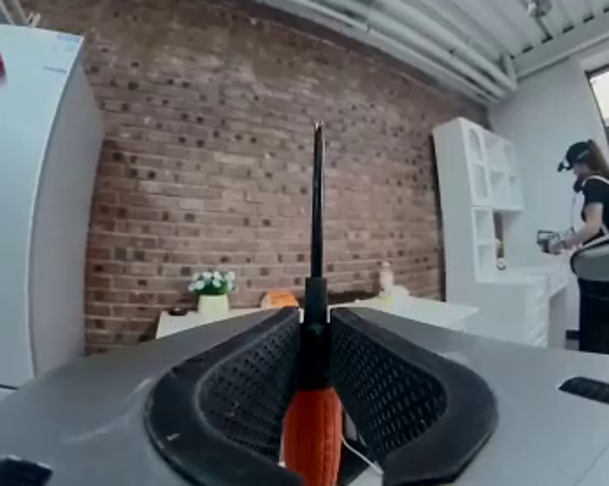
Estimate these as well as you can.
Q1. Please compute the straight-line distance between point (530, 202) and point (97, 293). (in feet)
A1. They're about 11.0 feet apart.

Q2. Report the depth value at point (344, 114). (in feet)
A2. It's 5.0 feet away.

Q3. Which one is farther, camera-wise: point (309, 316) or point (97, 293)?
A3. The farther one is point (97, 293).

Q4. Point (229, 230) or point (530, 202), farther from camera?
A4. Farther: point (530, 202)

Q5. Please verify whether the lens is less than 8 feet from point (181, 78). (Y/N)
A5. Y

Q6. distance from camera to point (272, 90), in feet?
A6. Close to 4.2 feet.

